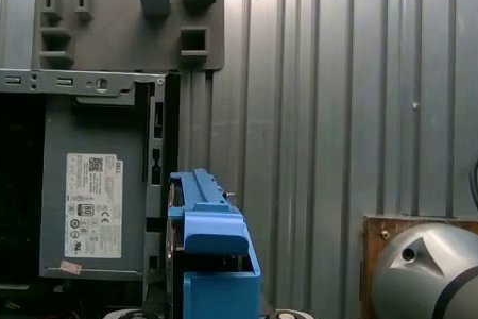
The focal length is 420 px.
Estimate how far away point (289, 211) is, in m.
0.473
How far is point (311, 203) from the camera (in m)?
0.474
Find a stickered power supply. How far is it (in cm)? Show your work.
Pixel: (96, 202)
Opposite edges: (101, 278), (109, 74)
Apparent size = √((109 − 101)² + (278 − 74)²) = 204 px
True size ≈ 15.2 cm
Distance = focal length × true size ÷ apparent size = 420 × 15.2 ÷ 204 = 31.3 cm
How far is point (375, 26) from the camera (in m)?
0.482
